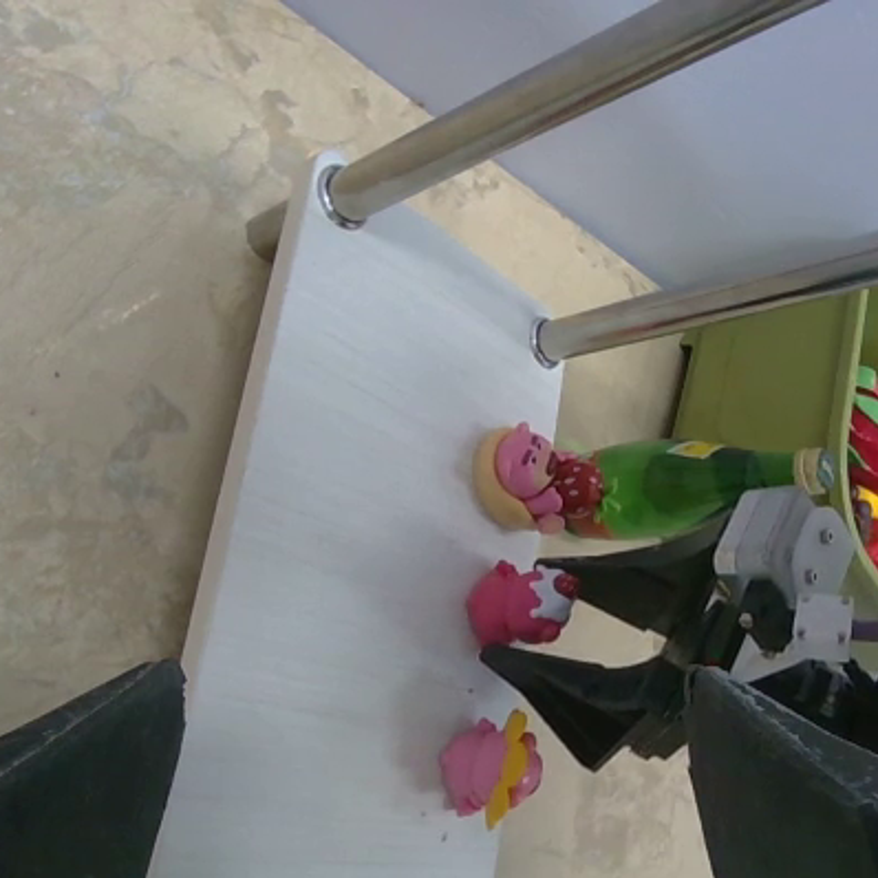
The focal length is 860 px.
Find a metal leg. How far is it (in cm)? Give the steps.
Position in the image: (636, 49)
Endpoints: (556, 57), (583, 113)
Size in the image = sqrt((583 - 556)^2 + (113 - 57)^2) = 62 px
Physical size ≈ 2.2 cm
Depth = focal length * physical size / size in the image = 860 * 2.2 / 62 = 30.5 cm
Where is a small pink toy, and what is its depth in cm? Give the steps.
Position in the image: (515, 605)
Endpoints: (521, 574), (521, 640)
Size in the image = 640 - 574 = 66 px
Physical size ≈ 3.3 cm
Depth = focal length * physical size / size in the image = 860 * 3.3 / 66 = 43.0 cm
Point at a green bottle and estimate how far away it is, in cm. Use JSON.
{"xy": [662, 486], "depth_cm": 56.6}
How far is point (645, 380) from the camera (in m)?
0.722
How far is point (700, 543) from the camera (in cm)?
39.1
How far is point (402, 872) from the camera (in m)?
0.416
